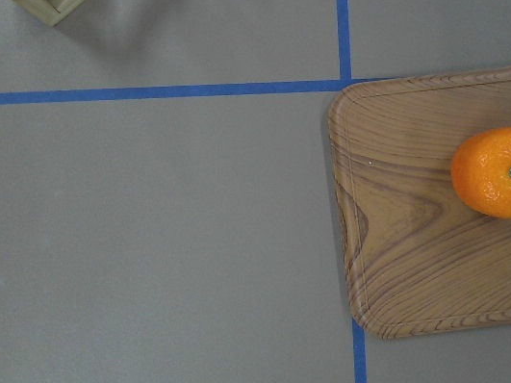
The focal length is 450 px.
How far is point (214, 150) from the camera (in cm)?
38.9
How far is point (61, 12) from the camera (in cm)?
38.2
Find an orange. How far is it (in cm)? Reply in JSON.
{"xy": [501, 171], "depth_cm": 33.1}
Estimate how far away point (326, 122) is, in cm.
39.2
